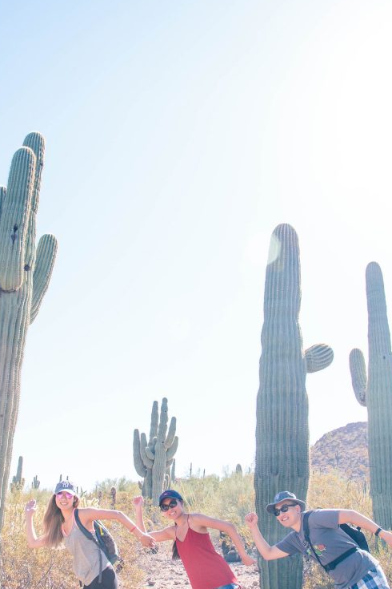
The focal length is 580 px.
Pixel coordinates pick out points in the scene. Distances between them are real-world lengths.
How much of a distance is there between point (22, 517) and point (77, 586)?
168 centimetres

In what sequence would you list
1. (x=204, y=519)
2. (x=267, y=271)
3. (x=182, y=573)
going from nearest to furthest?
(x=204, y=519)
(x=267, y=271)
(x=182, y=573)

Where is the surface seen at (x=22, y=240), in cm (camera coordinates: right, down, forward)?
(-209, -65, 686)

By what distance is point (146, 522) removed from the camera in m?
13.0

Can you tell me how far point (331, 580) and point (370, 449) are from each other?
4.37 m

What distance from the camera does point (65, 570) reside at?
6345 millimetres

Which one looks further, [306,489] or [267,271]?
[267,271]

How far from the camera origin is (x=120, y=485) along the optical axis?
74.3 feet

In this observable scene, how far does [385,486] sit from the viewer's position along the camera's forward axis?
10.2m

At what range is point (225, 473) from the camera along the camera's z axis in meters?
24.9

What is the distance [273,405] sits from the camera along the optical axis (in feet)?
22.4

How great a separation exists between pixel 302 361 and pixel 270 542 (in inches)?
84.1

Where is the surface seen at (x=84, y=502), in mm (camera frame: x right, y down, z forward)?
(-1765, 3282, 8857)

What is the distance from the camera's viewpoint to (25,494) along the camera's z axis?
13.2m

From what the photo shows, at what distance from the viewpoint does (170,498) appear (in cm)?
440

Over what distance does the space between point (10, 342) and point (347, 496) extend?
8145 millimetres

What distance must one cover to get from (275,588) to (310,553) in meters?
1.97

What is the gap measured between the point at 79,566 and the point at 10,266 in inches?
140

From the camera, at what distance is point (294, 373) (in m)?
6.92

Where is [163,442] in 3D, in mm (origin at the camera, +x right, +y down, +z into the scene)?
(-1027, 4667, 17887)

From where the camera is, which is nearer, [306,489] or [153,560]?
[306,489]

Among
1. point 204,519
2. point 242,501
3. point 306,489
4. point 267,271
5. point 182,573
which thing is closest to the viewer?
point 204,519

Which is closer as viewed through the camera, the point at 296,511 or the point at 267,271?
the point at 296,511
